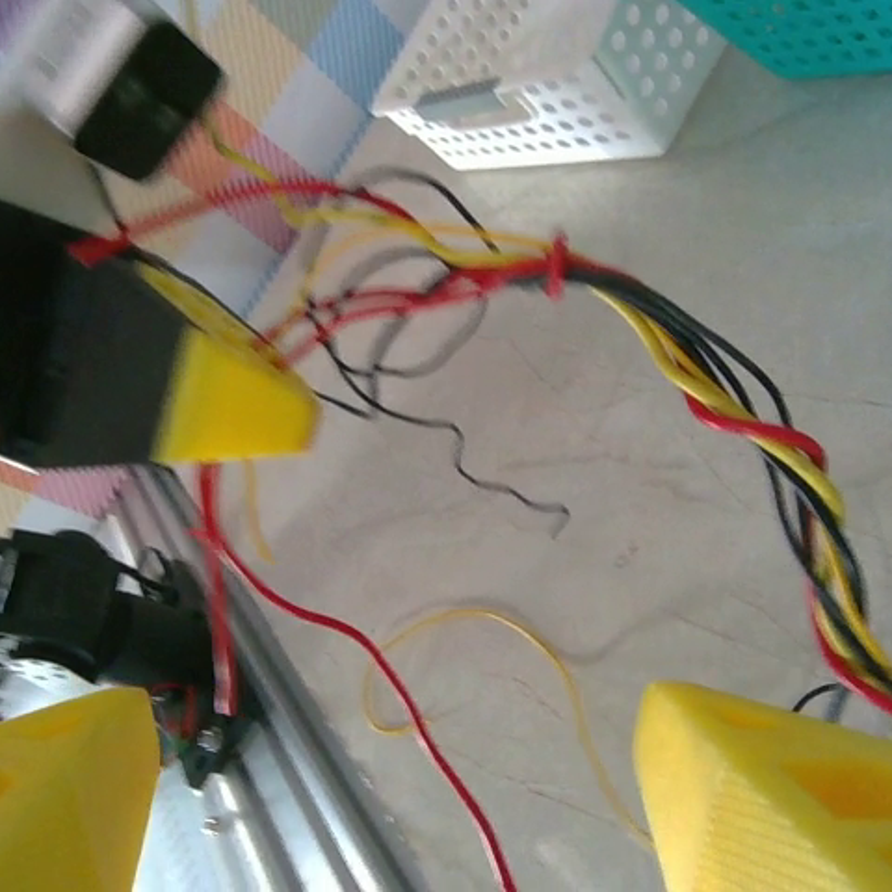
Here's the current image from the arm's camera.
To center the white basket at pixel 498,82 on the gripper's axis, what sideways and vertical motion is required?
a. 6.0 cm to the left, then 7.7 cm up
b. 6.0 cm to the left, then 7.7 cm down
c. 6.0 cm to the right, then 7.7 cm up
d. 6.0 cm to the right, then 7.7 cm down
c

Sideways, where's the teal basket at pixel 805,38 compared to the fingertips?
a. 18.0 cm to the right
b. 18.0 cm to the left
a

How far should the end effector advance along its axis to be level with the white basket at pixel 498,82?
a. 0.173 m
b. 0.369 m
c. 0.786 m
b

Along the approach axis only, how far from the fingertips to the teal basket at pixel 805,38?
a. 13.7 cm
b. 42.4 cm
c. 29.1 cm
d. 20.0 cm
c

